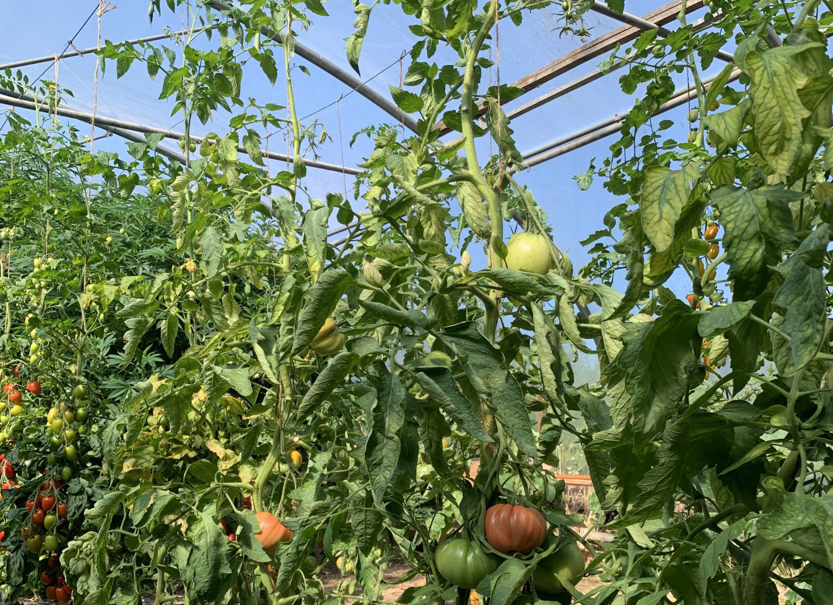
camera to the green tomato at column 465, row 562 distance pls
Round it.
The camera is 1.28m from the green tomato at column 465, row 562.

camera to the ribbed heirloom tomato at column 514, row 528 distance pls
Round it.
The camera is 1.25m from the ribbed heirloom tomato at column 514, row 528.

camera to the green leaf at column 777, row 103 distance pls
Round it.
The camera is 0.93m from the green leaf at column 777, row 103.

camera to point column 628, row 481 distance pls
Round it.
The camera is 1.12m from point column 628, row 481.

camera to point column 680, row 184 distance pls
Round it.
The camera is 1.01m from point column 680, row 184.

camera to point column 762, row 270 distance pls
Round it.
The camera is 0.97m from point column 762, row 270.

